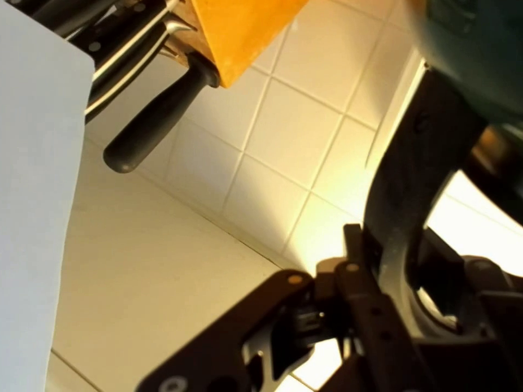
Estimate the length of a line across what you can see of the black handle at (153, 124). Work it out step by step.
True size ≈ 11.3 cm
Edge pixels: (114, 170), (209, 61)
Apparent size = √((209 − 114)² + (170 − 61)²) = 145 px
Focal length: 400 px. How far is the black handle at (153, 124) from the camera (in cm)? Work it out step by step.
Distance = focal length × true size / apparent size = 400 × 11.3 / 145 = 31.2 cm
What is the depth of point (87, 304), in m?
0.418
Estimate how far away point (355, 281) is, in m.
0.118
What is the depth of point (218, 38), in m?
0.306
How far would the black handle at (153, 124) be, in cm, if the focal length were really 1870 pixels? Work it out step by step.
Distance = focal length × true size / apparent size = 1870 × 11.3 / 145 = 145.7 cm
